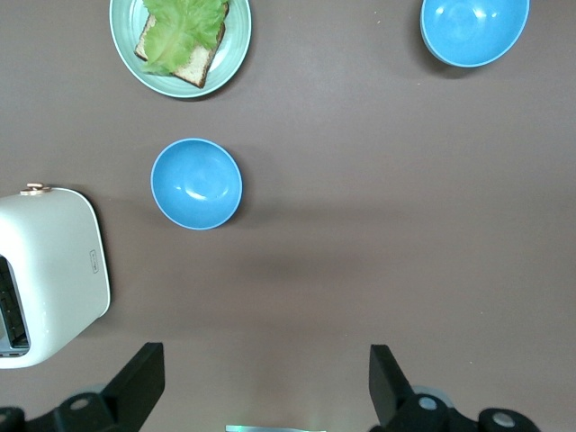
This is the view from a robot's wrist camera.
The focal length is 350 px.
gripper left or right of the blue bowl near (194, 179)? -> Right
What lateral direction should the gripper take to retreat from the white toaster? -> Right
On screen, must the blue bowl near (194, 179) move down or up to reach the white toaster? -> Down
